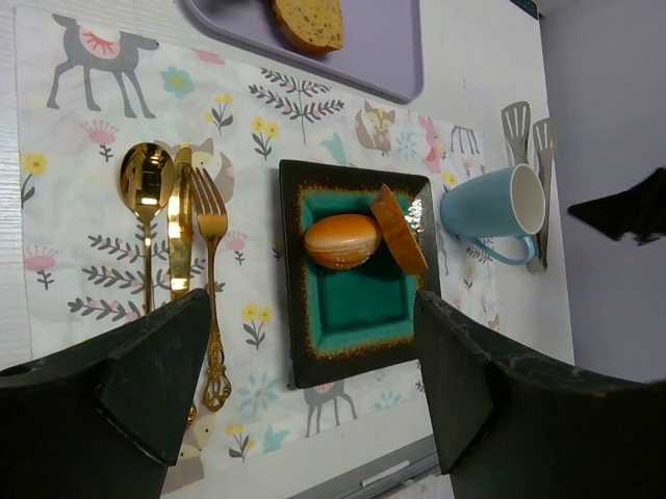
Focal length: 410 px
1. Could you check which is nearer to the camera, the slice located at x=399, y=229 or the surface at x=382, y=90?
The slice located at x=399, y=229
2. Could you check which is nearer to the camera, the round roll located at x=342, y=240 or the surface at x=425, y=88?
The round roll located at x=342, y=240
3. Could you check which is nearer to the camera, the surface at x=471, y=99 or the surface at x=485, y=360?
The surface at x=485, y=360
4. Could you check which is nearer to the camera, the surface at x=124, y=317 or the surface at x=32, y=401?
The surface at x=32, y=401
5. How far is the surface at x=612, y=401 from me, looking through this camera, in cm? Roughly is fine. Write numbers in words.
Five centimetres
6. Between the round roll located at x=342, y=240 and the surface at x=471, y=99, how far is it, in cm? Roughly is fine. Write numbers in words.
Thirty-nine centimetres
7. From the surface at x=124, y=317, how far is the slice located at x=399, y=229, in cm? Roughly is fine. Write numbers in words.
Twenty-three centimetres
